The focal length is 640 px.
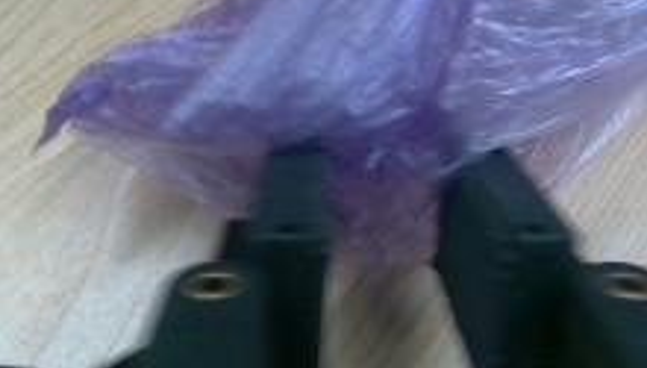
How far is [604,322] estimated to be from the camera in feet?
0.22

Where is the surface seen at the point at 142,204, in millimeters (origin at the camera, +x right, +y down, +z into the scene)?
(-37, 4, 132)

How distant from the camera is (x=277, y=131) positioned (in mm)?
96

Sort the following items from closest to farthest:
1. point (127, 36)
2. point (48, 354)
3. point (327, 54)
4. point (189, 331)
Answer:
point (189, 331) < point (327, 54) < point (48, 354) < point (127, 36)

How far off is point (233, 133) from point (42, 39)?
8.0 centimetres

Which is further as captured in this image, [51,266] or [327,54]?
[51,266]

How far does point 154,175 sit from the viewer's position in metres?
0.13

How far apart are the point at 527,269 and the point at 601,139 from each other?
69mm

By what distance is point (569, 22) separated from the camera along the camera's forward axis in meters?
0.11

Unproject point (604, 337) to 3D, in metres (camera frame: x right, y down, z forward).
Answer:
(0.029, 0.016, 0.064)

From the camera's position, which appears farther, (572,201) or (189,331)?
(572,201)

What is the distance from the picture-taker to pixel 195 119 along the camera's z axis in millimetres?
97

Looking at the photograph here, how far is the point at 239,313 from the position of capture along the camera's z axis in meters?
0.07

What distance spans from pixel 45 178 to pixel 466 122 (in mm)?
89

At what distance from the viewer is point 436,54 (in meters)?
0.10

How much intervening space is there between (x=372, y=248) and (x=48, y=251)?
0.07 metres

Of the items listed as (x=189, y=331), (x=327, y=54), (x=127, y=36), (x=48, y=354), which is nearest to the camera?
(x=189, y=331)

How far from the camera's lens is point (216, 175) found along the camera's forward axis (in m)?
0.10

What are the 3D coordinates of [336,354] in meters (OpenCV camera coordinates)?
(0.002, 0.031, 0.117)

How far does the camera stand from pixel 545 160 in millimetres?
118

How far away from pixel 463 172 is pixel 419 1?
0.03 m

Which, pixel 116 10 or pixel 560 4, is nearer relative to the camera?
pixel 560 4
